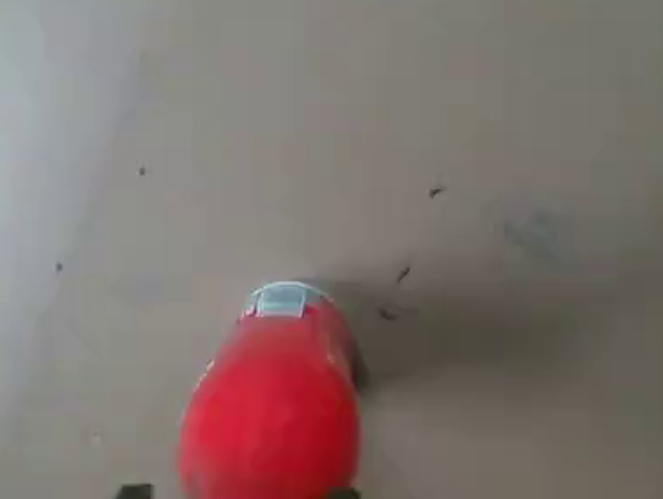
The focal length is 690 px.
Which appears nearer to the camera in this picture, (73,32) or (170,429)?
(73,32)

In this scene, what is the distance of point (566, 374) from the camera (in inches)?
11.76

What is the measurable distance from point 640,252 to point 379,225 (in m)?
0.108

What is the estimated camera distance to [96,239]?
0.287m

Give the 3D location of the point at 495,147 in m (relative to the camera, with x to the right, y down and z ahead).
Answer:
(0.066, -0.041, 0.284)

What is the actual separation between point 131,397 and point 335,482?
165 millimetres

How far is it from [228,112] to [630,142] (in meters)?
0.162

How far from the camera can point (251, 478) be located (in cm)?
14.3

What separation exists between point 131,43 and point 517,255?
18.1cm

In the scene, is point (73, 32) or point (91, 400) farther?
point (91, 400)

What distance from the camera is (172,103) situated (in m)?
0.279

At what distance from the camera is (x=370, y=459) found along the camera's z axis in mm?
303

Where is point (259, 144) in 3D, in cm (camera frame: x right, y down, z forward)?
(-3.0, -4.3, 28.2)

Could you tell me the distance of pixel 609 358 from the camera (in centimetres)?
29.8

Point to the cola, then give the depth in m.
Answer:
[262,414], 0.165 m

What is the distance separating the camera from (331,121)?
0.282 metres

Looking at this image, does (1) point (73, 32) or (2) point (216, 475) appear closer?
(2) point (216, 475)

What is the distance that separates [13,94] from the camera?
0.910ft
